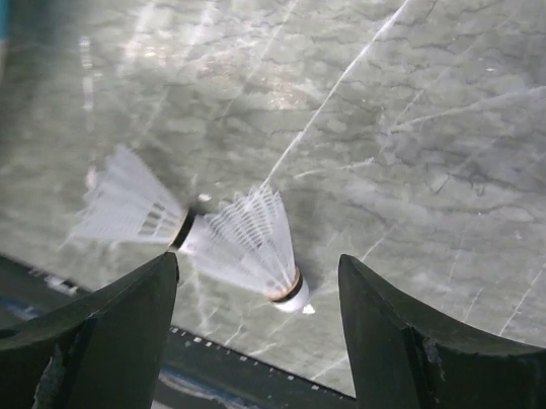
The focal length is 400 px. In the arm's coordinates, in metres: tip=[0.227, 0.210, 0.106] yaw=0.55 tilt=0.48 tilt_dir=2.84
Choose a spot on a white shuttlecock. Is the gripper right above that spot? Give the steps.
White shuttlecock: at (247, 251)
Spot straight below the gripper: (314, 168)
Offset right in the picture ≈ -0.040 m
Offset up in the picture ≈ -0.062 m
Picture right, in the arm's axes = (cos(yaw), sin(yaw)) = (cos(0.55), sin(0.55)) = (0.853, 0.523)
Picture up, in the arm's axes = (-sin(yaw), cos(yaw)) = (-0.523, 0.853)
Move = offset right × picture right + offset up × picture up = -0.040 × (0.853, 0.523) + (-0.062) × (-0.523, 0.853) = (-0.002, -0.074) m
Target = tip + move = (0.227, 0.210) + (-0.002, -0.074) = (0.225, 0.136) m
Distance to move = √((-0.002)² + (-0.074)²) = 0.074 m
Lined up (within 0.02 m)? 0.074 ≥ 0.02, so no
